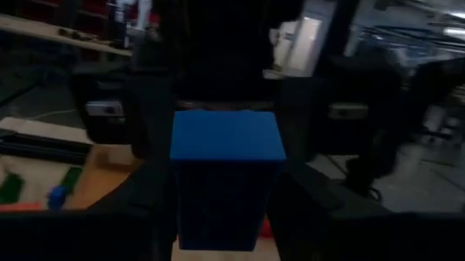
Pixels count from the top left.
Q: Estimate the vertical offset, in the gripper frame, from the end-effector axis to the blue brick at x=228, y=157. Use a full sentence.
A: In the gripper's frame, the blue brick at x=228, y=157 sits relative to its pointing line, up or down, at 0.015 meters up.
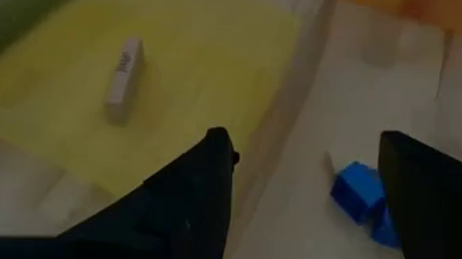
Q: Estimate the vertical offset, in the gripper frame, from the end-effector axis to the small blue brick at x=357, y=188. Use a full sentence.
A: In the gripper's frame, the small blue brick at x=357, y=188 sits relative to its pointing line, up or down, at 0.122 meters down.
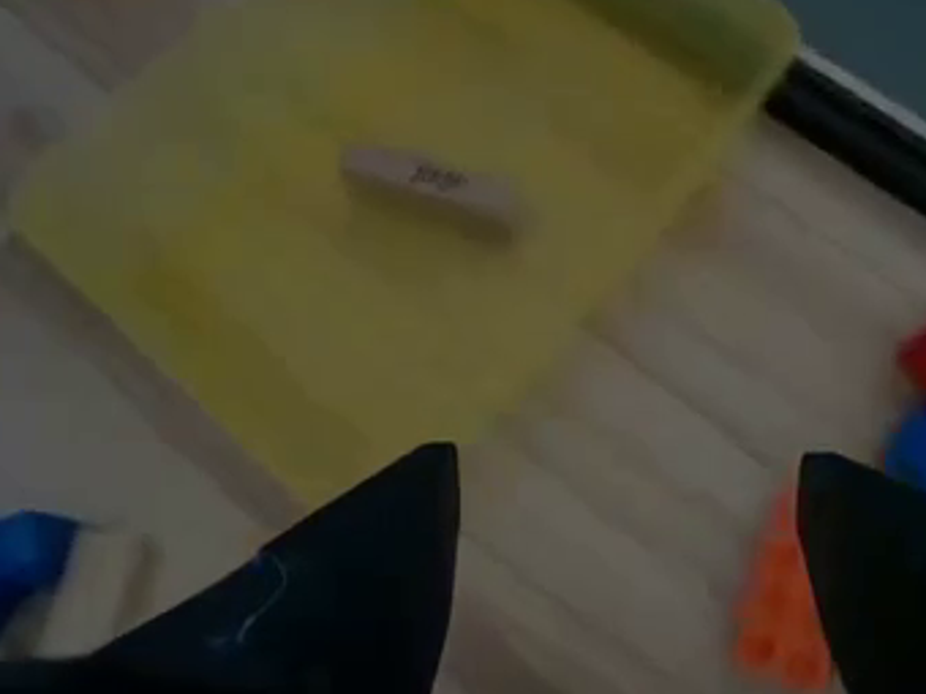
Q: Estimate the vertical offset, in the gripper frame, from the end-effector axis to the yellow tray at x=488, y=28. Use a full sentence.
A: In the gripper's frame, the yellow tray sits relative to its pointing line, up or down, at 0.041 meters up.
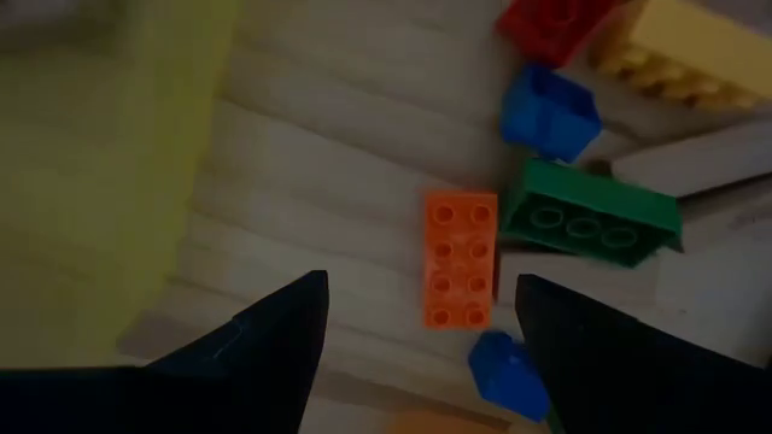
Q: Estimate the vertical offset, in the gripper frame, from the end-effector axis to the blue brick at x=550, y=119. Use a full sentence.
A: In the gripper's frame, the blue brick at x=550, y=119 sits relative to its pointing line, up or down, at 0.038 meters up.
